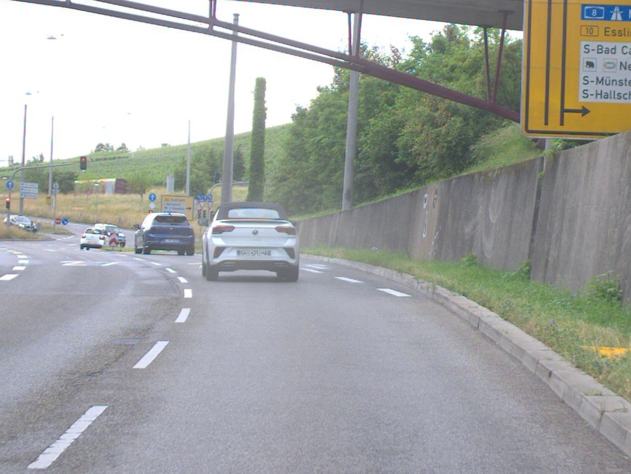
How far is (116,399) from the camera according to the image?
45.5 feet

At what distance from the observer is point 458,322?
2307 cm

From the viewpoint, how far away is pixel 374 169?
6503cm

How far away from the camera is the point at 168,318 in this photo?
2332 centimetres

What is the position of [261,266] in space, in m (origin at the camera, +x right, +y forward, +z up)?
(-1.00, 34.36, -0.55)

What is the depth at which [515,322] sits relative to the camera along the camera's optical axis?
21.5m

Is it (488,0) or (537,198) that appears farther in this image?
(488,0)

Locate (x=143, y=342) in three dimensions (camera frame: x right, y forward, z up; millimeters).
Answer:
(-1801, 19360, -1095)

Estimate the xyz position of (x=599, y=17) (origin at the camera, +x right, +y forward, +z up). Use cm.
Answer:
(423, 2721, 325)

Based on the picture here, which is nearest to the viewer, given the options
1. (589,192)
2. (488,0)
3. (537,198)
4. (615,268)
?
(615,268)

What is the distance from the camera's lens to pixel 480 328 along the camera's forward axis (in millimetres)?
22284

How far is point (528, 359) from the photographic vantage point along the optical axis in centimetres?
1787

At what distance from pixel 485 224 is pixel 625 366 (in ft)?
75.7

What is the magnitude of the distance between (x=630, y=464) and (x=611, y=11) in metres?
17.2

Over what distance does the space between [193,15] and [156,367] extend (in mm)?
27237

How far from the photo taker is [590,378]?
14.9 meters

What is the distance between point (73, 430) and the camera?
12035 mm

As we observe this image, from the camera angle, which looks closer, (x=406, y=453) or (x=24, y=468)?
(x=24, y=468)

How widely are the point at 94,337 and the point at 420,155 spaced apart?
3870cm

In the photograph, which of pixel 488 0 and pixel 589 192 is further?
pixel 488 0

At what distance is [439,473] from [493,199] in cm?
2651

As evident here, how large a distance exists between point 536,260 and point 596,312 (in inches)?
384

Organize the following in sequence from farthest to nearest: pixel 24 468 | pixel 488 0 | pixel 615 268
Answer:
pixel 488 0, pixel 615 268, pixel 24 468
